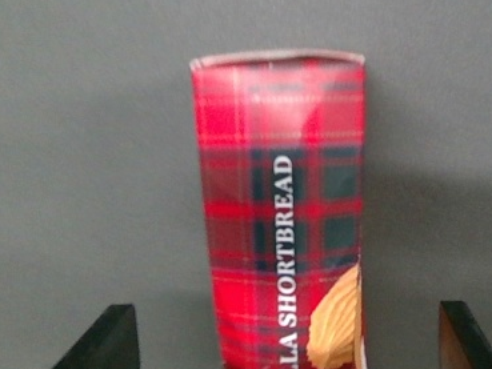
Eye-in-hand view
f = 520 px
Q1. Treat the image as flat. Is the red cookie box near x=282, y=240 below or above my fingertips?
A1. above

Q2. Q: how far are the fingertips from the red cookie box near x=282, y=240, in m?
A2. 0.047 m

